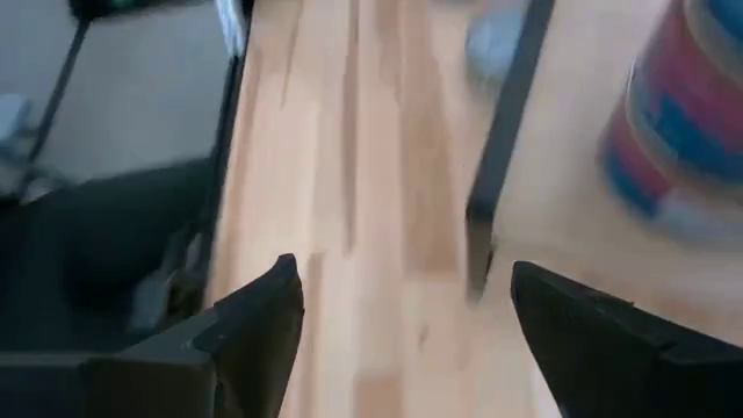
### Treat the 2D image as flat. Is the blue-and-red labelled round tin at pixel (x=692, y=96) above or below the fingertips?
Above.

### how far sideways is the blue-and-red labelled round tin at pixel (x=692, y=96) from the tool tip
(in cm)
8.6 cm to the right.

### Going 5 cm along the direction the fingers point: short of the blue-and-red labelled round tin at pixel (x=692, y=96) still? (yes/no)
No.

